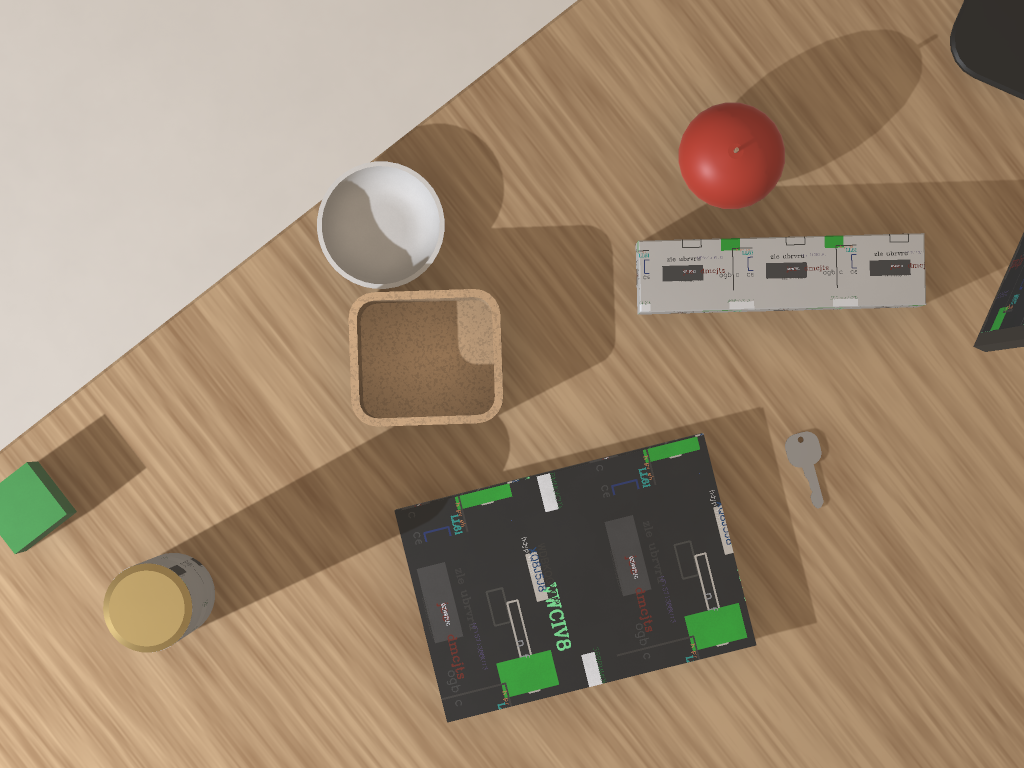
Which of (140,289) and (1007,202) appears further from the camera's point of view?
(140,289)

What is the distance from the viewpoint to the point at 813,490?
1.76 m

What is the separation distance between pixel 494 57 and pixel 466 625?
38.05 inches

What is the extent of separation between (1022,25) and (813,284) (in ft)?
0.72

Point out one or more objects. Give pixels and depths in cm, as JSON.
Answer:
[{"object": "tray", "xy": [425, 357], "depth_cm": 176.0}, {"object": "book", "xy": [575, 577], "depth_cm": 173.8}]

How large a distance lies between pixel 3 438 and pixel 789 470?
1.05 metres

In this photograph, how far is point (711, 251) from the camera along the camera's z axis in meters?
1.73

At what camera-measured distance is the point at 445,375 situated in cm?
176.0

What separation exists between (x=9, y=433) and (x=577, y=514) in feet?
3.25

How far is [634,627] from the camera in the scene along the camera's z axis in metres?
1.74

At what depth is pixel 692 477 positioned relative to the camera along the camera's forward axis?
173.9 cm

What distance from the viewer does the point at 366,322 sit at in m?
1.76

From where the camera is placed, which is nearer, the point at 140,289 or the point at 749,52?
the point at 749,52

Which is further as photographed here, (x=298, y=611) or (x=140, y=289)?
(x=140, y=289)

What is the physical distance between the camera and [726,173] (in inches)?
67.11

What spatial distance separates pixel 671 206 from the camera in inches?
69.46

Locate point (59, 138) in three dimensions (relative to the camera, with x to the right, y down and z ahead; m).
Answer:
(-0.426, -0.231, 2.586)

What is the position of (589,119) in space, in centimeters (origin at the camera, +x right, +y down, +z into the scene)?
(5.0, -17.0, 176.5)
